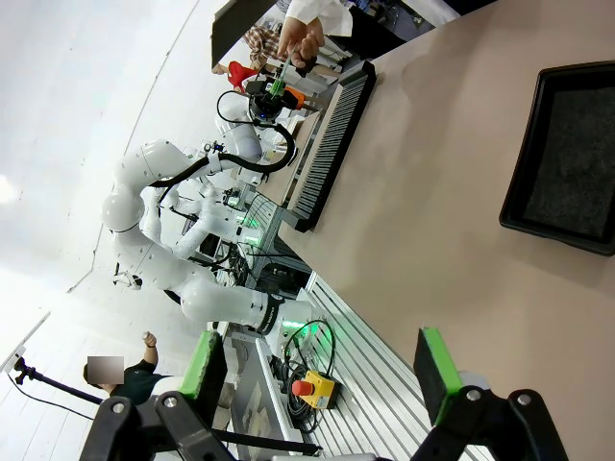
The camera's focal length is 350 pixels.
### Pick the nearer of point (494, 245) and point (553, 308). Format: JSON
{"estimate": "point (553, 308)"}

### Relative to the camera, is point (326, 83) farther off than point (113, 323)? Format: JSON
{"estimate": true}

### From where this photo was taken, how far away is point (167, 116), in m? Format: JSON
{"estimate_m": 4.73}

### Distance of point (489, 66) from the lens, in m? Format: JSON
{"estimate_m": 0.43}

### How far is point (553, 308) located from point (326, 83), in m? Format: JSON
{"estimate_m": 5.36}

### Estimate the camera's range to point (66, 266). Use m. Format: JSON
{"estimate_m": 4.68}

